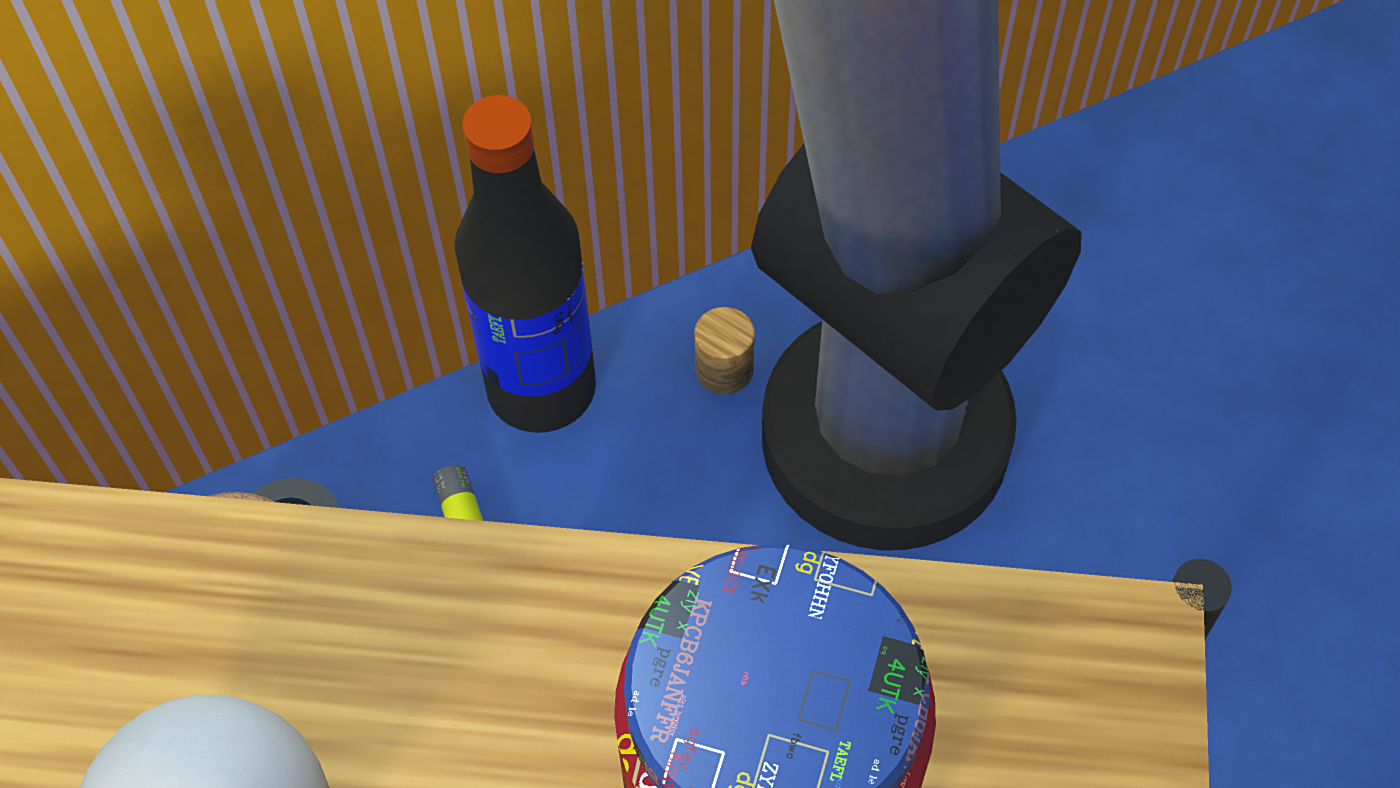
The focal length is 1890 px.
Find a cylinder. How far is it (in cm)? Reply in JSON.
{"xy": [724, 350], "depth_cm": 98.9}
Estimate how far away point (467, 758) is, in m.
0.594
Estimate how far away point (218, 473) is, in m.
1.002
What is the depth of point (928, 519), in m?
0.948
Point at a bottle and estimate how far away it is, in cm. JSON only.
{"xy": [522, 277], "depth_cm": 88.6}
